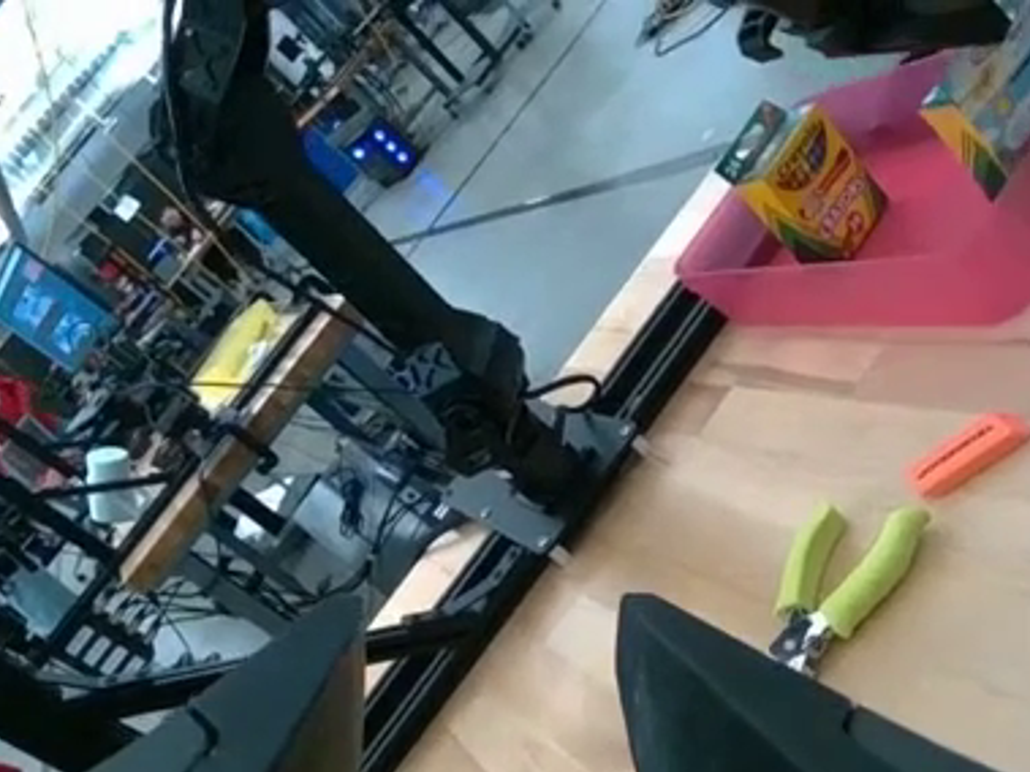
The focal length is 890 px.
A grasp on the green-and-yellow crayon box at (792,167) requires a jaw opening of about 74 mm.
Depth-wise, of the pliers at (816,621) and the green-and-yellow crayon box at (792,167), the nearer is the pliers.
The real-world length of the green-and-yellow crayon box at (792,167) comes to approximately 119 mm.
